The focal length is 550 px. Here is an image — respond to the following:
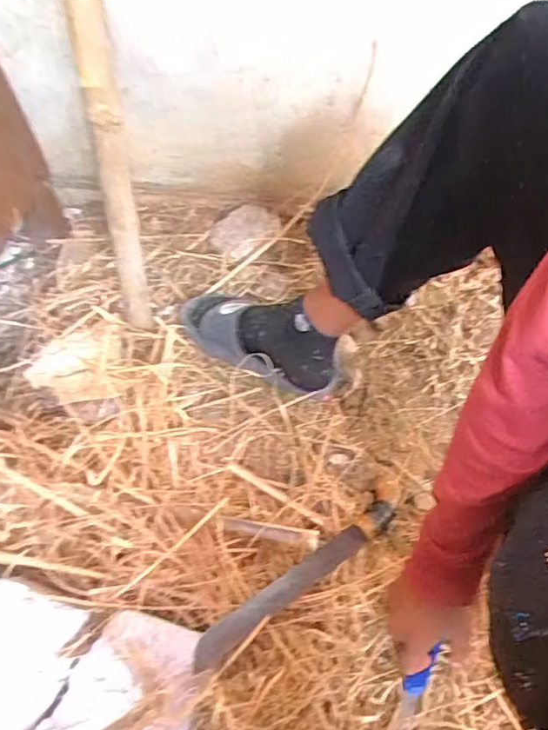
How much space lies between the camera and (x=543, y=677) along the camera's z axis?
1.015 ft

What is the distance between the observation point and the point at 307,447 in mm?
725

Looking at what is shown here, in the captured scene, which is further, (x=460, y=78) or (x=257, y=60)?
(x=257, y=60)

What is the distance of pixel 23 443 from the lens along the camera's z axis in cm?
71.6

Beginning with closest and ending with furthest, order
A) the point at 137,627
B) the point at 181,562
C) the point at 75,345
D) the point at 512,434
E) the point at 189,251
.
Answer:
the point at 512,434
the point at 137,627
the point at 181,562
the point at 75,345
the point at 189,251

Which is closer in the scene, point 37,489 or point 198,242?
point 37,489

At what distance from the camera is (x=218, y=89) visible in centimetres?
84.5

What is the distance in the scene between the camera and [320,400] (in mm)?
765

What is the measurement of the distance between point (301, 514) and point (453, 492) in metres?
0.276

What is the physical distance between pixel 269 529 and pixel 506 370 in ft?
1.218

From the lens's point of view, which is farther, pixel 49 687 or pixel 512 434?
pixel 49 687

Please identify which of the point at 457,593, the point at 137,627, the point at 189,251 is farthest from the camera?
the point at 189,251

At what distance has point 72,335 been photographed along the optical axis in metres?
0.858

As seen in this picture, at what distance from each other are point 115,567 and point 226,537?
12.7 centimetres

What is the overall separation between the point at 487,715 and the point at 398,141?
1.920 ft

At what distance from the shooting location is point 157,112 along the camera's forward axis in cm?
90.5

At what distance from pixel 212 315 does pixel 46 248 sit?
14.62 inches

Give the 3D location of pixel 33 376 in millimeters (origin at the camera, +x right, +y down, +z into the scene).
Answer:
(-329, 25, 820)

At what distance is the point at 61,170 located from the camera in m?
1.025

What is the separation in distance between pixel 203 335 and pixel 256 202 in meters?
0.287

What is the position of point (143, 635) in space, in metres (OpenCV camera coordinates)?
(-0.128, 0.272, 0.535)

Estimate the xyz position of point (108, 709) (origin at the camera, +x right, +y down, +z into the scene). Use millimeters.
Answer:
(-160, 338, 519)

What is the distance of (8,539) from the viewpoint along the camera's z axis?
2.103 ft
